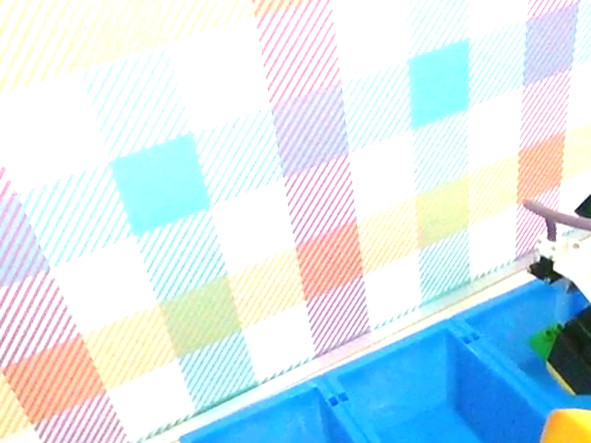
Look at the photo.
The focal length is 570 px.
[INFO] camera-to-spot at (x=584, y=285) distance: 49.3 cm
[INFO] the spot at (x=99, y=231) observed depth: 55.7 cm
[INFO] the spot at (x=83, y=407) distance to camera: 63.1 cm
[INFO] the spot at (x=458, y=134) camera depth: 73.7 cm
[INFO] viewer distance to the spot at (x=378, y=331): 80.7 cm
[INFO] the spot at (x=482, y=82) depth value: 72.1 cm
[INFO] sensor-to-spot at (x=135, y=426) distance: 67.8 cm
